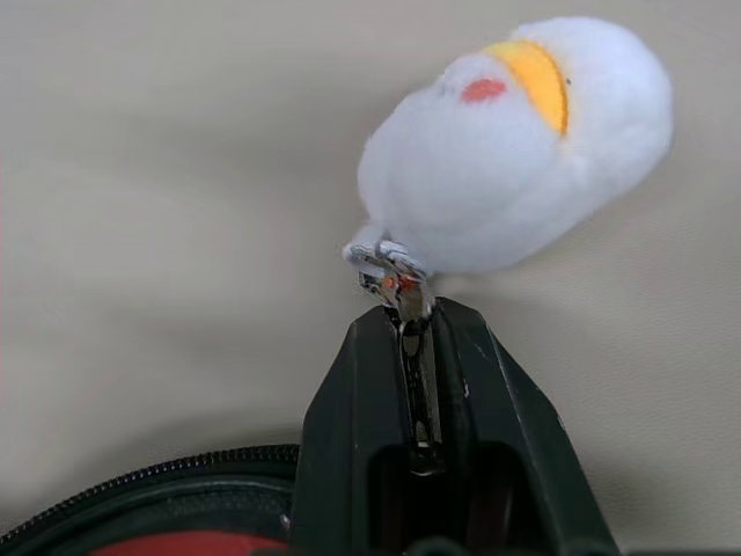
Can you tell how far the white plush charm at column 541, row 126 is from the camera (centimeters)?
8.0 cm
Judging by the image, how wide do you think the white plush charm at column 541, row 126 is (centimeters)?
3.7 cm
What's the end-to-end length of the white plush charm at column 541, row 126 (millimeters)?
69 mm
